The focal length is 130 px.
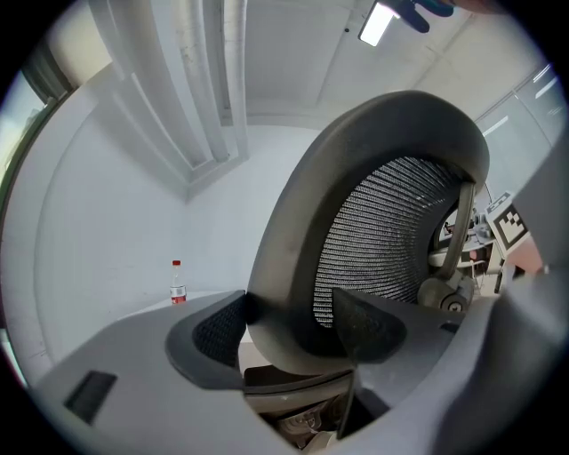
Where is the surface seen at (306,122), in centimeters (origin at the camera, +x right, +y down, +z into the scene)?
(26.8, -140.9, 154.4)

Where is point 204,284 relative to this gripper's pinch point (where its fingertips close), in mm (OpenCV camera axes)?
(-584, 360, 698)

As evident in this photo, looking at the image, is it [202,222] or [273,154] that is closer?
[202,222]

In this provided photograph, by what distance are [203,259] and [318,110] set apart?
238.8cm

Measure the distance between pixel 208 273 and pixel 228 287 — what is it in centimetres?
17.6

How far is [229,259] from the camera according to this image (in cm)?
88.3

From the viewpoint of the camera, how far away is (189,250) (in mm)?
849

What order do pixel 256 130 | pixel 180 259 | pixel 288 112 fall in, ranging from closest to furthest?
pixel 180 259, pixel 256 130, pixel 288 112

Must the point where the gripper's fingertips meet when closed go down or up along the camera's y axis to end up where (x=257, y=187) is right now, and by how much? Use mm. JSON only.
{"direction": "up", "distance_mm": 359}

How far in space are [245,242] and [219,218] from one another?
0.277m

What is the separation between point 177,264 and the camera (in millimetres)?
426

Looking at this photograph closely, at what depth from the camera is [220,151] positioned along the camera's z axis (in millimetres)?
966

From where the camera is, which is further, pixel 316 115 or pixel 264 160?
pixel 316 115

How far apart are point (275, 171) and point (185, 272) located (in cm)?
106.3

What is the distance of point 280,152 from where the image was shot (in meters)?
1.167

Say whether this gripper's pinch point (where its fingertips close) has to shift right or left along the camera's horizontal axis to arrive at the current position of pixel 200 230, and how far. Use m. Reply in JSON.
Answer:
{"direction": "left", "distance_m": 0.646}

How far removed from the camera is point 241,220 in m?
0.962

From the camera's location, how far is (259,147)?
3.776 ft

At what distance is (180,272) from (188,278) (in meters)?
0.494

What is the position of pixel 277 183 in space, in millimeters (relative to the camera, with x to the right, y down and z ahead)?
(-71, -351, 1078)

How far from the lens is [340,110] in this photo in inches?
67.97

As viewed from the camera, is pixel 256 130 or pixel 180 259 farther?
pixel 256 130

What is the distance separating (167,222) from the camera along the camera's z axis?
0.722 meters

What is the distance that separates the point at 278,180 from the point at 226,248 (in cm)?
67.4

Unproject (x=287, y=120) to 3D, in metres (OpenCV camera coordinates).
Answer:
(0.015, -1.384, 1.492)

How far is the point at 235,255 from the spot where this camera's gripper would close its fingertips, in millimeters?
880

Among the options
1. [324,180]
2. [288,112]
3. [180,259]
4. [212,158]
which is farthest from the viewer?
[288,112]
